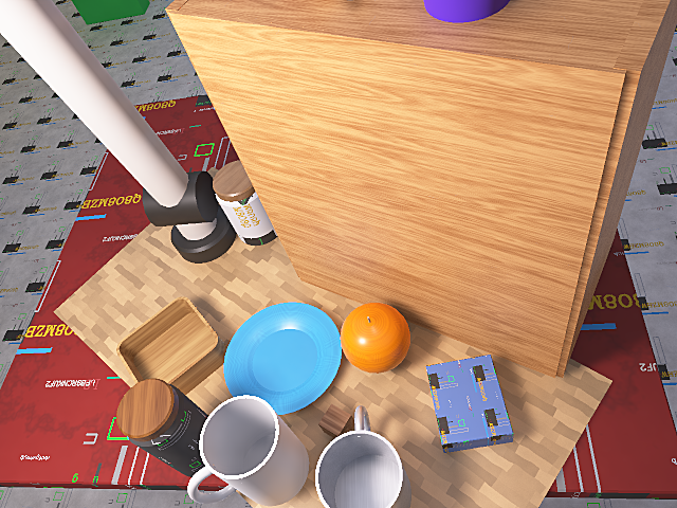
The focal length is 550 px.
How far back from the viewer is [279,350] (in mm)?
706

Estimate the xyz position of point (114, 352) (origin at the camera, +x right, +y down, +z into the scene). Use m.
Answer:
(-0.311, 0.138, 0.766)

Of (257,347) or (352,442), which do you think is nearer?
(352,442)

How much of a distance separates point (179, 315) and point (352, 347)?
27.9 cm

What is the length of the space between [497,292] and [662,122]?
5.668 feet

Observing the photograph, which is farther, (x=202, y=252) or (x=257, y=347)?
(x=202, y=252)

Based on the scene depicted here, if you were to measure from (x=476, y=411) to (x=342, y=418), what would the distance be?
0.478 ft

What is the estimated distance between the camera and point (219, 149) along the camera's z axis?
98.2 centimetres

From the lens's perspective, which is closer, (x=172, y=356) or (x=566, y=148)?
(x=566, y=148)

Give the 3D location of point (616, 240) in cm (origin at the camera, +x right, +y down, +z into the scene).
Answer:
(35.3, -1.7, 70.1)

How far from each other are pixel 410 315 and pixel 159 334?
0.35 meters

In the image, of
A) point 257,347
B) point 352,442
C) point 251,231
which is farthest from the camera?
point 251,231

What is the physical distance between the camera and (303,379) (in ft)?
2.22

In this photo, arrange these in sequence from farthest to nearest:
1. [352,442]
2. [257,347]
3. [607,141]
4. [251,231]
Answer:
[251,231], [257,347], [352,442], [607,141]

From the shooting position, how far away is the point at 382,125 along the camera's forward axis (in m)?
0.43

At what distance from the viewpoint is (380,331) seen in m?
0.61

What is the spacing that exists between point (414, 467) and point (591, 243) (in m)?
0.31

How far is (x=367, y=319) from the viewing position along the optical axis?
61.3cm

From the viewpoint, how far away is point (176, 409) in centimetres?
54.5

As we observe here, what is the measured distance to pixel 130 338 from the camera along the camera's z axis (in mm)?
730

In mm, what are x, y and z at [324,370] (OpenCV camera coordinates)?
(-17, 142, 668)

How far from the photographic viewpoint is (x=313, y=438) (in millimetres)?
633

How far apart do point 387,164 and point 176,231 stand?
1.534 ft
